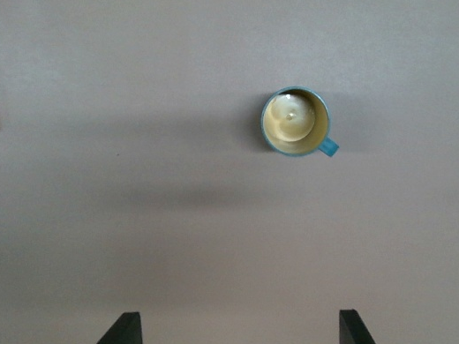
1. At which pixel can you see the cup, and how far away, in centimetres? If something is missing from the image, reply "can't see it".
(296, 122), 49.7 centimeters
